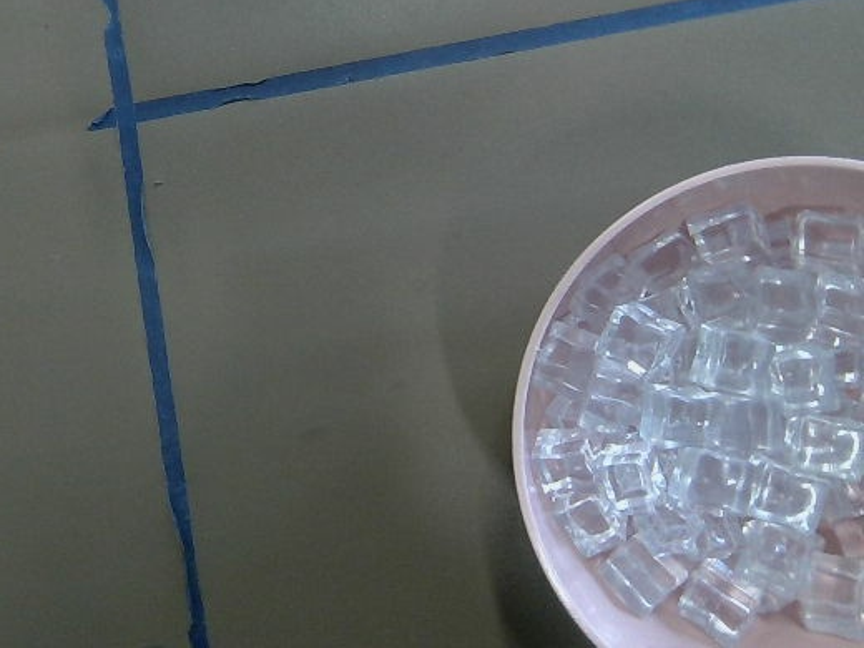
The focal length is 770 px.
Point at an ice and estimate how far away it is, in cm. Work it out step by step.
Position in the image: (640, 580)
Edges: (619, 546), (665, 597)
Size in the image = √((665 − 619)² + (597 − 546)²) = 69 px
Real size ≈ 2.7 cm
Depth = focal length × real size / size in the image = 770 × 2.7 / 69 = 30.1 cm
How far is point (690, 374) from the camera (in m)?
0.304
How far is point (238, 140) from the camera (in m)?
0.383
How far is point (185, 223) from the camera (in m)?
0.383
